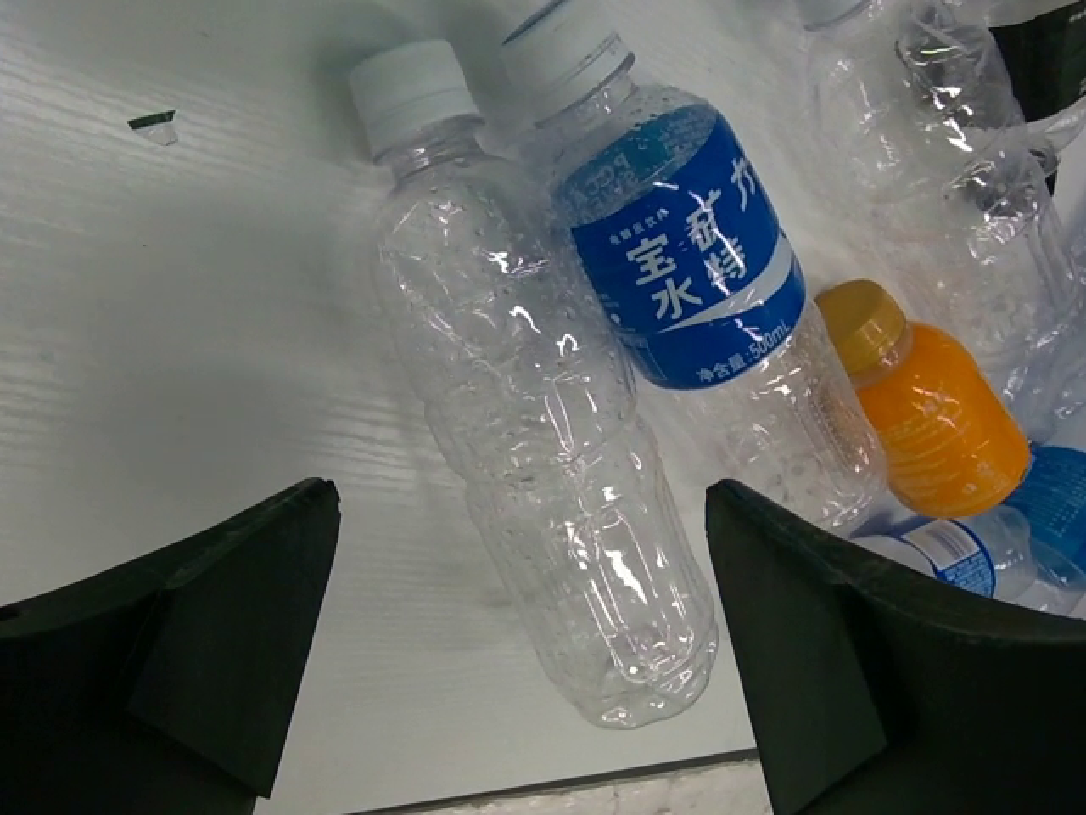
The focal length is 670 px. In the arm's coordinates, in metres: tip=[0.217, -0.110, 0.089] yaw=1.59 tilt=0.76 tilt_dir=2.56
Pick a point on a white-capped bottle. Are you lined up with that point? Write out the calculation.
White-capped bottle: at (545, 360)
Where the gripper would land, going straight down: (430, 420)
Gap right in the image: about 0.026 m
Gap up in the image: about 0.020 m
Image right, in the arm's axes = (cos(yaw), sin(yaw)) = (cos(1.59), sin(1.59)) = (-0.019, 1.000)
Image up, in the arm's axes = (-sin(yaw), cos(yaw)) = (-1.000, -0.019)
Move = gap right * image right + gap up * image up = 0.026 * (-0.019, 1.000) + 0.020 * (-1.000, -0.019) = (-0.020, 0.026) m
New position = tip + move = (0.217, -0.110) + (-0.020, 0.026) = (0.197, -0.084) m
Distance to move = sqrt((-0.020)^2 + 0.026^2) = 0.033 m
Lined up (within 0.02 m)? 0.033 >= 0.02, so no
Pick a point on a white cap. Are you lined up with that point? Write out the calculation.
White cap: at (409, 89)
Where the gripper would land, going straight down: (430, 420)
Gap right in the image: about -0.003 m
Gap up in the image: about 0.091 m
Image right, in the arm's axes = (cos(yaw), sin(yaw)) = (cos(1.59), sin(1.59)) = (-0.019, 1.000)
Image up, in the arm's axes = (-sin(yaw), cos(yaw)) = (-1.000, -0.019)
Move = gap right * image right + gap up * image up = -0.003 * (-0.019, 1.000) + 0.091 * (-1.000, -0.019) = (-0.091, -0.005) m
New position = tip + move = (0.217, -0.110) + (-0.091, -0.005) = (0.126, -0.115) m
Distance to move = sqrt((-0.091)^2 + (-0.005)^2) = 0.091 m
Lined up (within 0.02 m)? 0.091 >= 0.02, so no
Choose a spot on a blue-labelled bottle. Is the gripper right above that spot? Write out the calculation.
Blue-labelled bottle: at (657, 194)
Where the gripper would land, going straight down: (430, 420)
Gap right in the image: about 0.051 m
Gap up in the image: about 0.065 m
Image right, in the arm's axes = (cos(yaw), sin(yaw)) = (cos(1.59), sin(1.59)) = (-0.019, 1.000)
Image up, in the arm's axes = (-sin(yaw), cos(yaw)) = (-1.000, -0.019)
Move = gap right * image right + gap up * image up = 0.051 * (-0.019, 1.000) + 0.065 * (-1.000, -0.019) = (-0.066, 0.050) m
New position = tip + move = (0.217, -0.110) + (-0.066, 0.050) = (0.151, -0.060) m
Distance to move = sqrt((-0.066)^2 + 0.050^2) = 0.083 m
Lined up (within 0.02 m)? 0.083 >= 0.02, so no
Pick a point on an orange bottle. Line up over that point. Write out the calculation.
Orange bottle: at (956, 445)
Where the gripper would land, going straight down: (430, 420)
Gap right in the image: about 0.216 m
Gap up in the image: about -0.033 m
Image right, in the arm's axes = (cos(yaw), sin(yaw)) = (cos(1.59), sin(1.59)) = (-0.019, 1.000)
Image up, in the arm's axes = (-sin(yaw), cos(yaw)) = (-1.000, -0.019)
Move = gap right * image right + gap up * image up = 0.216 * (-0.019, 1.000) + (-0.033) * (-1.000, -0.019) = (0.029, 0.217) m
New position = tip + move = (0.217, -0.110) + (0.029, 0.217) = (0.246, 0.107) m
Distance to move = sqrt(0.029^2 + 0.217^2) = 0.219 m
Lined up already (within 0.02 m)? 0.219 >= 0.02, so no
